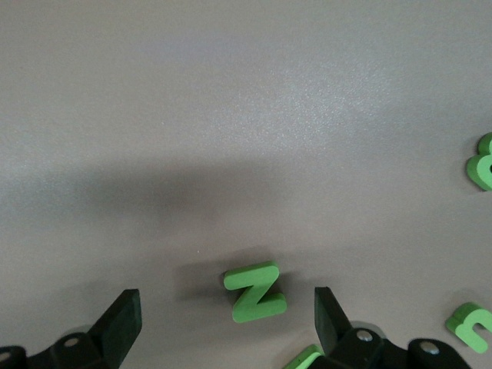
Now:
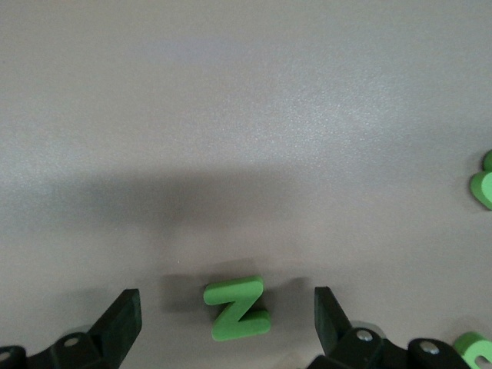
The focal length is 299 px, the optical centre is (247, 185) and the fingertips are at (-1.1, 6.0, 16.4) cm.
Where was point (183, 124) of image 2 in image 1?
[197, 121]
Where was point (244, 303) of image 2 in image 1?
[262, 287]
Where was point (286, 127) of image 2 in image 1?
[295, 121]
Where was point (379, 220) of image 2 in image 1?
[383, 204]
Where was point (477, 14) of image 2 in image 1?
[471, 7]
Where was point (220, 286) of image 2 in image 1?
[238, 272]
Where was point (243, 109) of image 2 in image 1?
[253, 105]
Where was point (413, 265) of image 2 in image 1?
[415, 244]
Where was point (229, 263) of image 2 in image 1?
[245, 250]
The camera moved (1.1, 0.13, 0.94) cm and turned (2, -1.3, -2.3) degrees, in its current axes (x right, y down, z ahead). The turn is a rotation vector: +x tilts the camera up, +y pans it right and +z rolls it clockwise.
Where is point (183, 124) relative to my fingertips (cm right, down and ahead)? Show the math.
In image 1: (197, 121)
Lens distortion: small
With the camera's turn undone = (197, 121) rotated by (-2, 1.3, 2.3) degrees = (207, 130)
Disparity in x = 207 - 183 = 24 px
Pixels from centre = 207 - 247 = -40 px
Depth = (focal length · move right - pixels from centre · move ahead) / disparity = (299 · 1.1 - (-40) · 0.94) / 24 = (328.9 - (-37.6)) / 24 = 366.5 / 24 = 15.3 cm
Right of the camera = (x - centre x) · depth / focal length = (183 - 247) · 15.3 / 299 = -3.3 cm
Down from the camera = (y - centre y) · depth / focal length = (124 - 185) · 15.3 / 299 = -3.1 cm
Offset = (right, down, depth) - fingertips = (-3.3, -3.1, 15.3) - (-1.1, 6.0, 16.4) = (-2.2, -9.1, -1.1) cm
If I closed now, would that point be between the fingertips? no
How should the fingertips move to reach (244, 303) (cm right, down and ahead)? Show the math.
In image 1: (262, 287)
Lens distortion: small
With the camera's turn undone = (262, 287) rotated by (-2, 1.3, 2.3) degrees = (265, 300)
Disparity in x = 265 - 244 = 21 px
Pixels from centre = 265 - 247 = 18 px
Depth = (focal length · move right - pixels from centre · move ahead) / disparity = (299 · 1.1 - 18 · 0.94) / 21 = (328.9 - 16.92) / 21 = 311.98 / 21 = 14.9 cm
Right of the camera = (x - centre x) · depth / focal length = (244 - 247) · 14.9 / 299 = -0.1 cm
Down from the camera = (y - centre y) · depth / focal length = (303 - 185) · 14.9 / 299 = 5.9 cm
Offset = (right, down, depth) - fingertips = (-0.1, 5.9, 14.9) - (-1.1, 6.0, 16.4) = (1.0, -0.1, -1.5) cm
If I closed now, would that point be between the fingertips? yes
